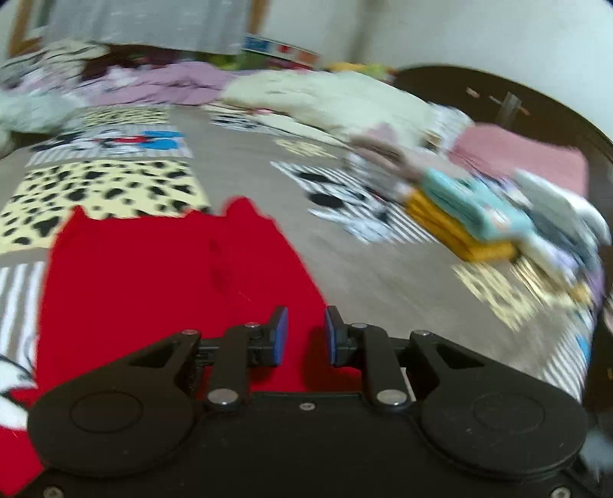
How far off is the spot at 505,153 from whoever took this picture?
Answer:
0.825 meters.
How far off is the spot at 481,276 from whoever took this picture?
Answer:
0.389 meters.
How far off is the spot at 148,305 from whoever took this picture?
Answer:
0.178 meters.
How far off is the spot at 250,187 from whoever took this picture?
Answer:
0.425 meters.
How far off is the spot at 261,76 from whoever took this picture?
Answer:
0.970 meters.
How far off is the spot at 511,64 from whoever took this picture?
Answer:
0.863 meters.
